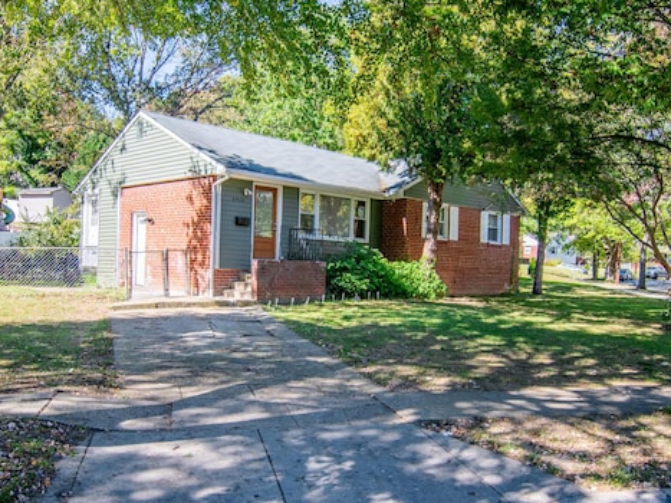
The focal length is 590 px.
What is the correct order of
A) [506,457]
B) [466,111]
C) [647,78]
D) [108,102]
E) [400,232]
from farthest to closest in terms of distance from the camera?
[108,102]
[400,232]
[466,111]
[647,78]
[506,457]

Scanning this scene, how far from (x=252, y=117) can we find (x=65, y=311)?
23.6 metres

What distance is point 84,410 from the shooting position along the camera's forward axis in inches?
210

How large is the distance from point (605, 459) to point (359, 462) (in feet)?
6.29

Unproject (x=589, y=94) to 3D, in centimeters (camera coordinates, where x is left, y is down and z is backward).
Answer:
(-334, -207, -794)

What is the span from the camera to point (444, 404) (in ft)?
19.5

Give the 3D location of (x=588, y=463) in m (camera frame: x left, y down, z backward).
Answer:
(-1.93, 1.62, -4.54)

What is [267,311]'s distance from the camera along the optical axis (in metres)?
12.9

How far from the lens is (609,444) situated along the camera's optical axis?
495cm

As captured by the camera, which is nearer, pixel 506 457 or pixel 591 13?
pixel 506 457

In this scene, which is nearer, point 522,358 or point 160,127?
point 522,358

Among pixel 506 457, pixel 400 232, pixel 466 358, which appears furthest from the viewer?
pixel 400 232

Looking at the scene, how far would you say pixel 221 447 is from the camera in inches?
182

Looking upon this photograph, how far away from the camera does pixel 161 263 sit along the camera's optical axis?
16.2 m

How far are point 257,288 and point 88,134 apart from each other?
25984 millimetres

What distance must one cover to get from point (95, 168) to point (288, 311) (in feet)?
32.7

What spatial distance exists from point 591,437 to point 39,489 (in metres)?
4.33

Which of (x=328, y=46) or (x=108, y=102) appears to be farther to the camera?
(x=108, y=102)

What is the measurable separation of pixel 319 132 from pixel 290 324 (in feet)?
72.9

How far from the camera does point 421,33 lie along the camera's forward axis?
9.27 meters

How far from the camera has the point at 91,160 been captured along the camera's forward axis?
140 ft

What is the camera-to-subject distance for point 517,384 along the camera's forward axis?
699cm

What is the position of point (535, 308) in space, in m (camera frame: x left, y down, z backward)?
(-5.89, 1.68, -17.64)
